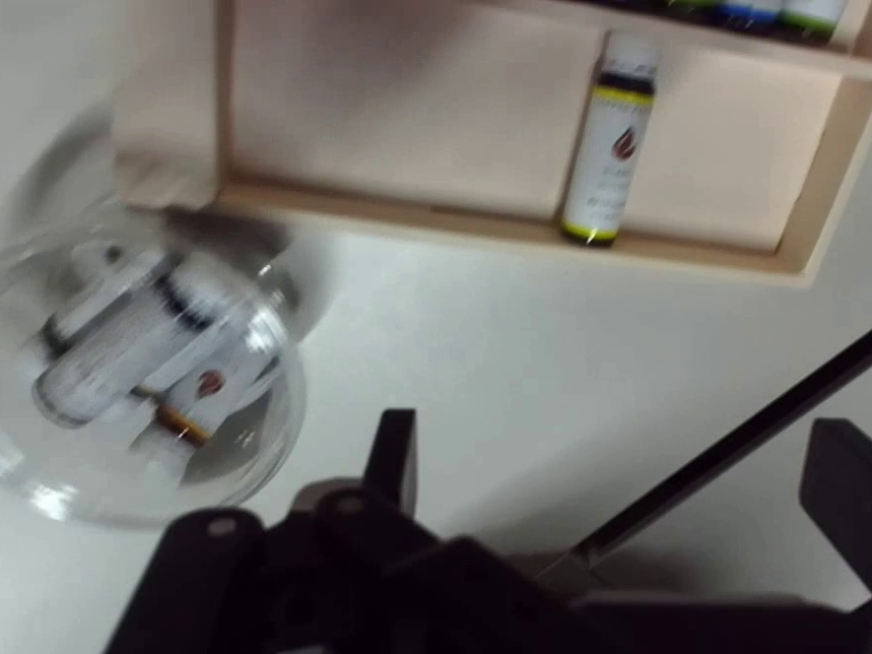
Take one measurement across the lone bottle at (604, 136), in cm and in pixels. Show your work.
True size ~ 2.5 cm
Opposite edges: (581, 131), (642, 146)
Size in pixels = sqrt((642 - 581)**2 + (146 - 131)**2) = 63 px
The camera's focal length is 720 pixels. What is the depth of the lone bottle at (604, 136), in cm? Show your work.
Distance from the camera = focal length * true size / size in pixels = 720 * 2.5 / 63 = 28.6 cm
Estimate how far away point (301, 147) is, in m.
0.287
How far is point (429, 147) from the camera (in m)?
0.292
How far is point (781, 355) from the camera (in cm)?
36.2
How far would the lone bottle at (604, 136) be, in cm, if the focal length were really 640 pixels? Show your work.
Distance from the camera = focal length * true size / size in pixels = 640 * 2.5 / 63 = 25.4 cm
